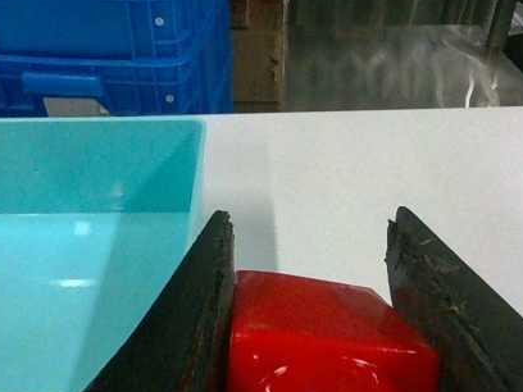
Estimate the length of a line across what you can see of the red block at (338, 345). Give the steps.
Physical size: about 3.0 cm
Edges: (231, 345), (428, 345)
Size in the image = 428 - 231 = 197 px
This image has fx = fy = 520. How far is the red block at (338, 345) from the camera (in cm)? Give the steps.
Depth = focal length * physical size / size in the image = 520 * 3.0 / 197 = 7.9 cm
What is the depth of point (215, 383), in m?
0.08
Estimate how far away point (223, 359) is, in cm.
8.4
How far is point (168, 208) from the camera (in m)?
0.47
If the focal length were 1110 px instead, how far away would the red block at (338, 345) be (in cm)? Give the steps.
Depth = focal length * physical size / size in the image = 1110 * 3.0 / 197 = 16.9 cm
